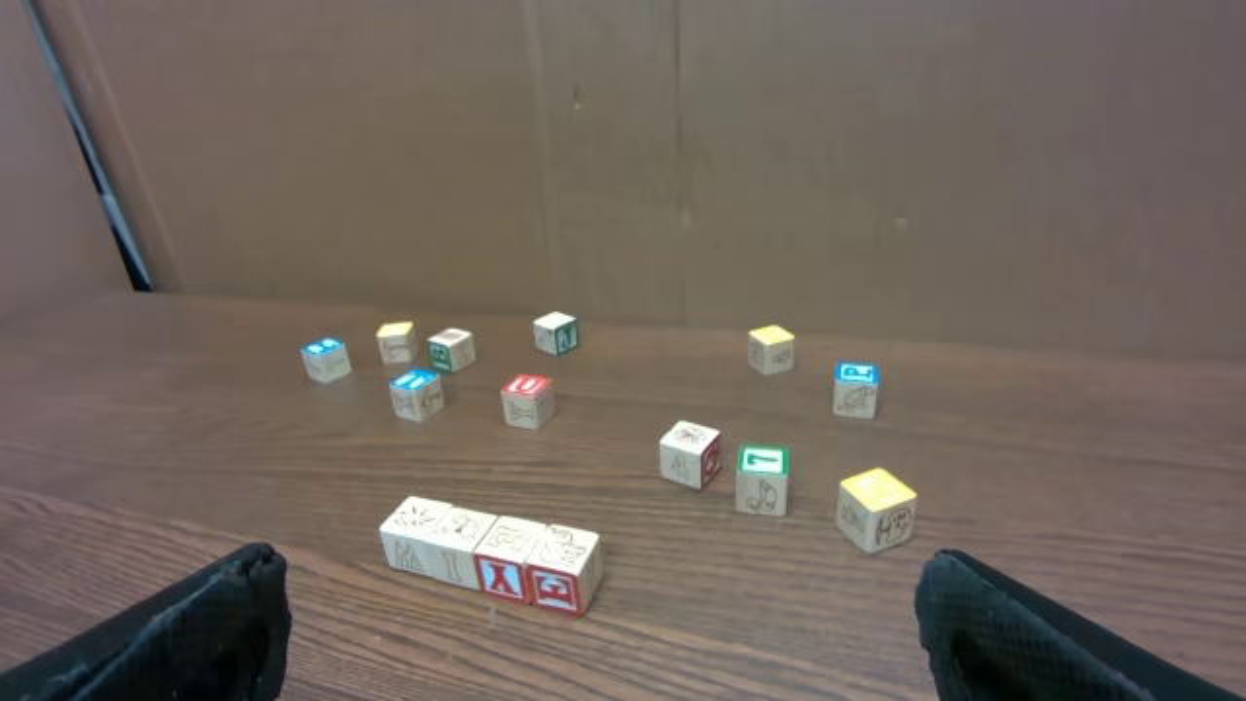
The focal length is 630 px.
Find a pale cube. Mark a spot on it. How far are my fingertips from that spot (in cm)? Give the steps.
Where the fingertips would meet: at (616, 580), depth ≈ 9.5 cm
Pale cube: at (877, 513), depth ≈ 33.3 cm
Ahead = object depth - fingertip depth = 33.3 - 9.5 = 23.8 cm
Right of the fingertips ≈ 13.7 cm
Down from the fingertips ≈ 5.2 cm
Distance = √(ahead² + right² + down²) = √(23.8² + 13.7² + 5.2²) = 27.9 cm
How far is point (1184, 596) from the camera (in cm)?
30.3
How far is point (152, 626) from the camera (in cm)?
6.8
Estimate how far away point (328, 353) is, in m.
0.58
